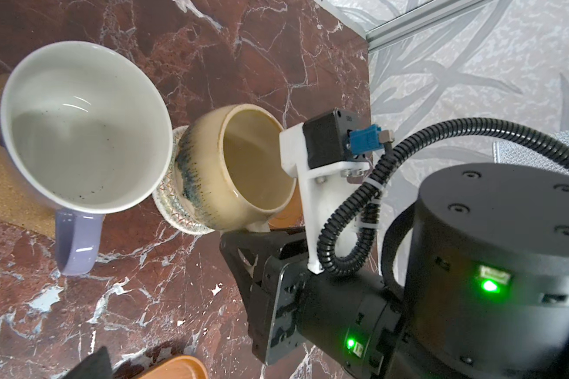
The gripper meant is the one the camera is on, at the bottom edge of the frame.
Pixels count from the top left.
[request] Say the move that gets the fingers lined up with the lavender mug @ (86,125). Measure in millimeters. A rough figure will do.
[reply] 128 millimeters to the left; 33 millimeters up
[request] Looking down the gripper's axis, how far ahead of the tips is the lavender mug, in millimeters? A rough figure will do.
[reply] ~176 millimeters
